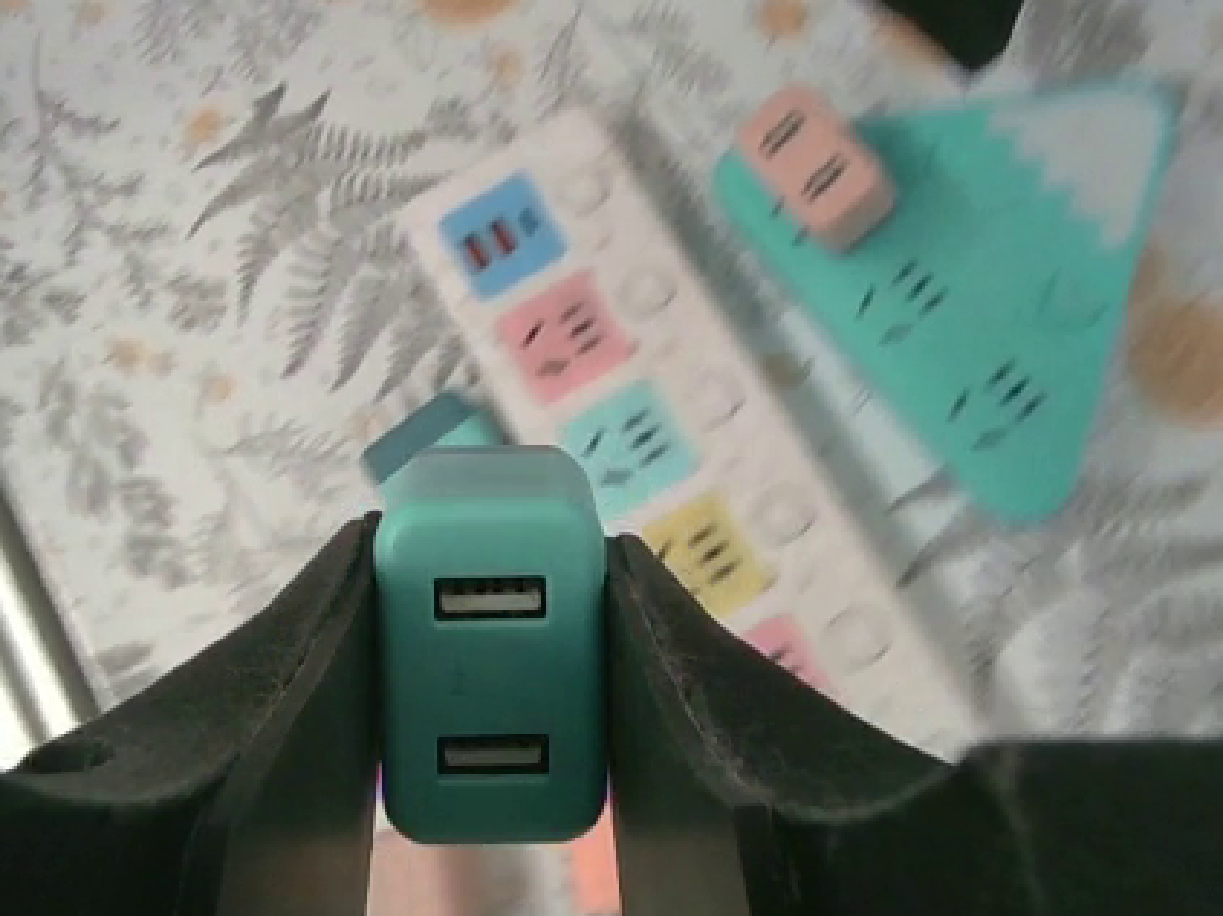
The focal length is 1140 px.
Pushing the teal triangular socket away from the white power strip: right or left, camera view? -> right
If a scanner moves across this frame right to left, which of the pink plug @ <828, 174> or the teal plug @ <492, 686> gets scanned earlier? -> the pink plug
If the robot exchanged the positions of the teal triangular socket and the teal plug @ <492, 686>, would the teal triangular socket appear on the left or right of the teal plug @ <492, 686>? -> left
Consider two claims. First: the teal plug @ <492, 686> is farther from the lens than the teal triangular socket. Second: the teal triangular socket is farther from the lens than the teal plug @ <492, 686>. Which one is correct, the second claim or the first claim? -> the second claim
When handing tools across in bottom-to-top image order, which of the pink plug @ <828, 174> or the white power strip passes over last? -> the pink plug
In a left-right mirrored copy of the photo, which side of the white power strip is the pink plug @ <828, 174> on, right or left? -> left
